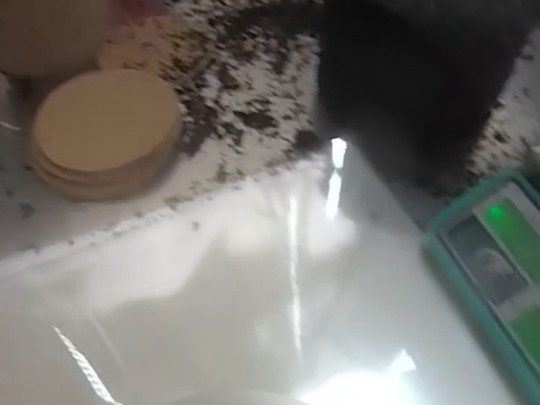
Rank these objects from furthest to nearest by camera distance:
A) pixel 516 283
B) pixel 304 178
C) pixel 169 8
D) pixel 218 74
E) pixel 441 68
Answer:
1. pixel 169 8
2. pixel 218 74
3. pixel 304 178
4. pixel 441 68
5. pixel 516 283

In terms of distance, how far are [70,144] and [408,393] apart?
403 millimetres

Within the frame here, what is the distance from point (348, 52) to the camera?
502 millimetres

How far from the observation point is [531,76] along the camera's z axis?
2.048 ft

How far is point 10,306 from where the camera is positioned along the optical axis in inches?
18.29

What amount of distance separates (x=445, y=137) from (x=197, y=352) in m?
0.324

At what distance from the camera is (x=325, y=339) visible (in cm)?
48.0

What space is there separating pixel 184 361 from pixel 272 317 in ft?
0.283

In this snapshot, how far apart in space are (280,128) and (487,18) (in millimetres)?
238

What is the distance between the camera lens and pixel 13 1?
0.539 m

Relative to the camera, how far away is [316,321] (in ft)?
1.587

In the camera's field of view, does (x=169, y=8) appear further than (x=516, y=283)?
Yes

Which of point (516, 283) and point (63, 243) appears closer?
point (516, 283)

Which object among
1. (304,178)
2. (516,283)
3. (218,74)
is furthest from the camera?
(218,74)

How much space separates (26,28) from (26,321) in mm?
313

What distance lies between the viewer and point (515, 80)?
0.623m

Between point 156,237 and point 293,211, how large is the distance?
12.8cm

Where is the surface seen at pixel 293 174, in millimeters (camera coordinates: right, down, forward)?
(24, -28, 526)

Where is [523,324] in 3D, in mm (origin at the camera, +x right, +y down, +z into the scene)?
(194, 93, 399)

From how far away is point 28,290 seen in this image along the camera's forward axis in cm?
47.0

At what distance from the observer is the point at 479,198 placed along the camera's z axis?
44.2cm

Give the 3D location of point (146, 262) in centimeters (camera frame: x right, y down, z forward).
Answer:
(-11.2, 5.4, 48.9)

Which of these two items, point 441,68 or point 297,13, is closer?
point 441,68
